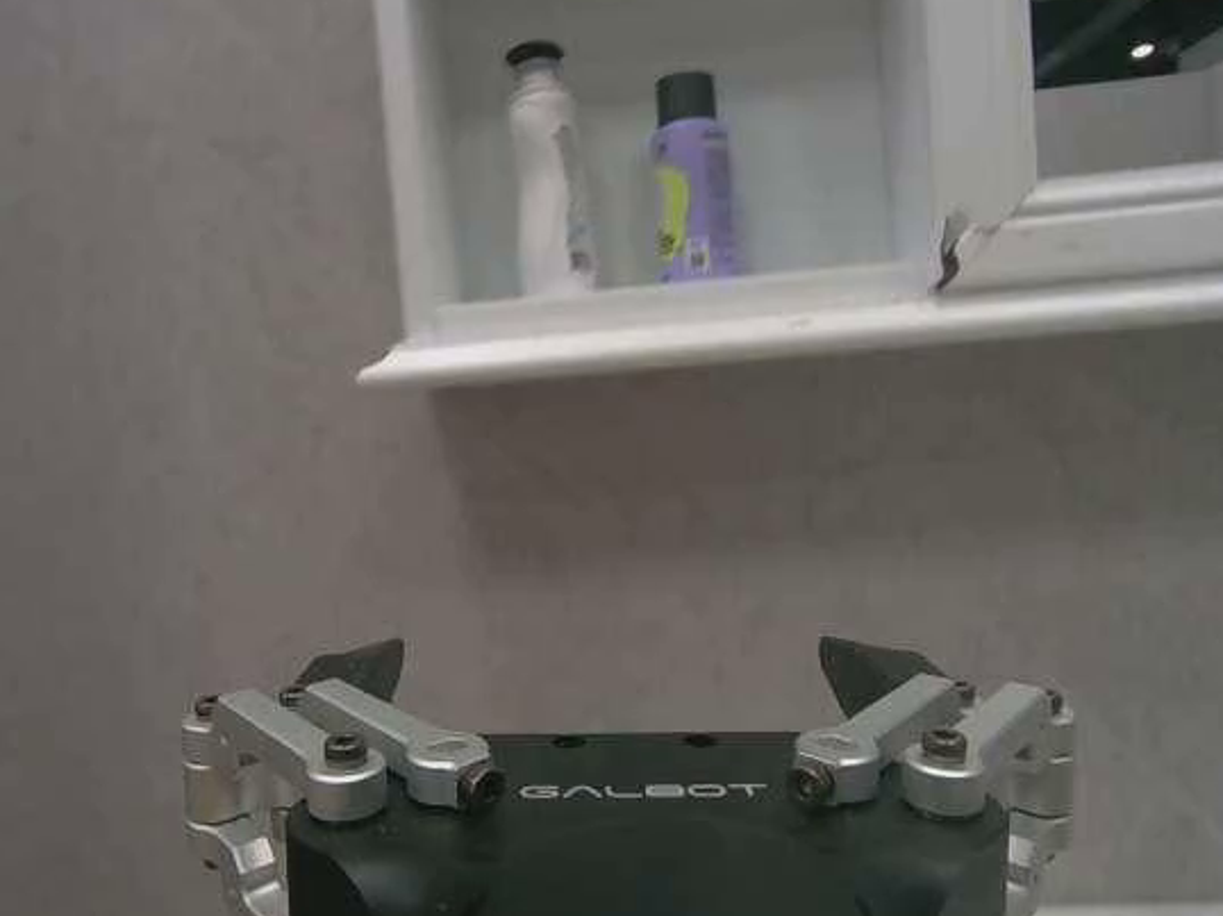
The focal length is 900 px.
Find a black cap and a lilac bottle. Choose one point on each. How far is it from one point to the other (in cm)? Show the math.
Black cap: at (687, 92), depth ≈ 48.3 cm
Lilac bottle: at (687, 148), depth ≈ 47.9 cm
Offset in the image plane ≈ 3.2 cm
Depth offset = 48.3 - 47.9 = 0.4 cm
Distance = √(offset in the image plane² + depth offset²) = √(3.2² + 0.4²) = 3.2 cm
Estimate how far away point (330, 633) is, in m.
0.579
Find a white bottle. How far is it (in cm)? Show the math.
Location: (555, 235)
Edges: (516, 170), (581, 165)
Apparent span = √((581 - 516)² + (170 - 165)²) = 65 px
True span ≈ 3.6 cm
Depth = focal length · true span / apparent span = 900 · 3.6 / 65 = 49.8 cm
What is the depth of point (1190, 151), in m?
0.455
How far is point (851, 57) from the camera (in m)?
0.537
